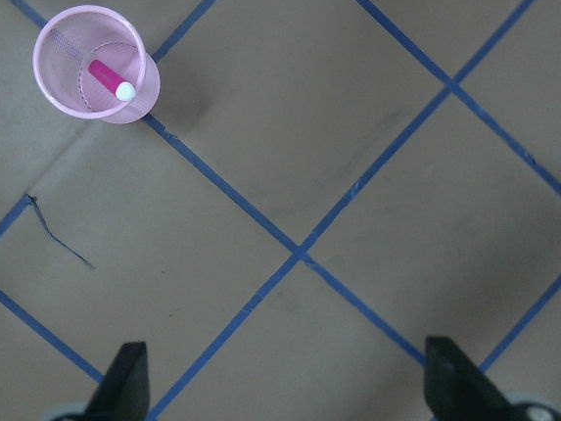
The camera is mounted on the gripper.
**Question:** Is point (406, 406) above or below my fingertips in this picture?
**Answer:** In the picture, point (406, 406) is below the fingertips.

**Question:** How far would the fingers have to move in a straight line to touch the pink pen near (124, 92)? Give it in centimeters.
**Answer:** The pink pen near (124, 92) is 25.7 centimeters away.

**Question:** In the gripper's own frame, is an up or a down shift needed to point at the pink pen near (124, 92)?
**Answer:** You'd move up.

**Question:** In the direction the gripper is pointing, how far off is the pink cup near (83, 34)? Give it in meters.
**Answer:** Around 0.256 meters to go.

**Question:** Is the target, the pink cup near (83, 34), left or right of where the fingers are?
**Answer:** Left, no doubt.

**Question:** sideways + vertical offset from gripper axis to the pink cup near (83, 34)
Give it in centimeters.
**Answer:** Move 15.9 centimeters left and 16.9 centimeters up.

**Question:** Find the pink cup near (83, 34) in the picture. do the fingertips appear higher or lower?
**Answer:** In the picture, the fingertips appear lower than the pink cup near (83, 34).

